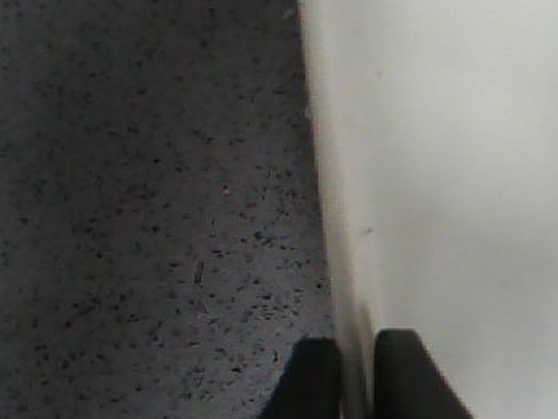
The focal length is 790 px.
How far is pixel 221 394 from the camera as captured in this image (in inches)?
9.69

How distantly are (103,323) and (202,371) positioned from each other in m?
0.033

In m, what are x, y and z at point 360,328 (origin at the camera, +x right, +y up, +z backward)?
(0.023, -0.034, -0.224)

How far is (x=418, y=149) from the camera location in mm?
205

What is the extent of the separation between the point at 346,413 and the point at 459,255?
0.298 feet

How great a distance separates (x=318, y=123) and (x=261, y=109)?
0.023 meters

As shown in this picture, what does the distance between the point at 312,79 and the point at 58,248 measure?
0.094 m

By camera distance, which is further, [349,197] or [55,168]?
[55,168]

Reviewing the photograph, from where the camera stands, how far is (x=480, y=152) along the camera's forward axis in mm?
210

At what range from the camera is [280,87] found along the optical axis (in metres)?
0.259

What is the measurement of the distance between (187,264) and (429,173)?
8.5 cm

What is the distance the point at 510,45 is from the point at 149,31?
0.384 ft

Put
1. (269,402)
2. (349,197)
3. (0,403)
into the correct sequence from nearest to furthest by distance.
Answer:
(269,402), (349,197), (0,403)

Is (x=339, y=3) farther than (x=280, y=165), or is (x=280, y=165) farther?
(x=280, y=165)

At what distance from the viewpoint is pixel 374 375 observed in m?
0.104

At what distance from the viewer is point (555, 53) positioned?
0.223 metres

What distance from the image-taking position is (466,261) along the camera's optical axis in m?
0.214

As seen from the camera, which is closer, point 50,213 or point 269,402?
point 269,402

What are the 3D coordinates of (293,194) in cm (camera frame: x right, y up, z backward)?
(0.5, 0.5, -25.5)

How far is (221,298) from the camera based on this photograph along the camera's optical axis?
250 millimetres

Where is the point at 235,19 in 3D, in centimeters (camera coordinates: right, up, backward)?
(-1.4, 6.3, -26.2)

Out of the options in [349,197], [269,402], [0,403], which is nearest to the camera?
[269,402]

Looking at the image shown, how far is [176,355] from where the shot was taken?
247mm
